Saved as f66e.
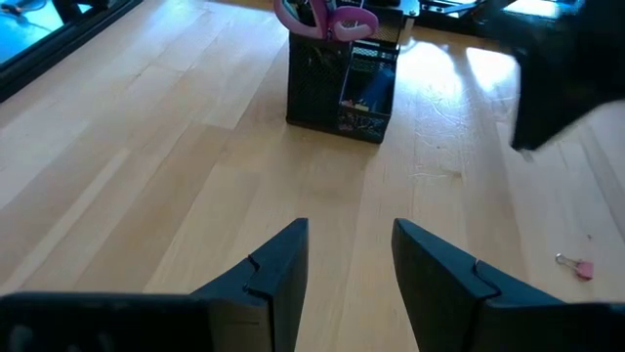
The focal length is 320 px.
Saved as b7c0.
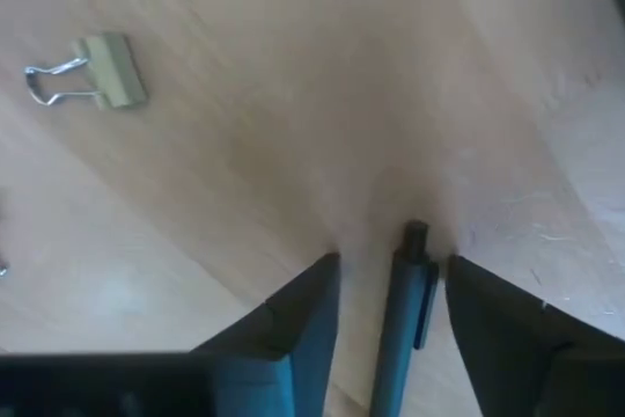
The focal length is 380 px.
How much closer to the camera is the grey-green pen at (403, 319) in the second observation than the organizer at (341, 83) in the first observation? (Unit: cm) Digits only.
18.4
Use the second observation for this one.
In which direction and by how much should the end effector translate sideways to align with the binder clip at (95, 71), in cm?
left by 6.4
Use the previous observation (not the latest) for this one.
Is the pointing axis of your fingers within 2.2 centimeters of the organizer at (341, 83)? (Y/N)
N
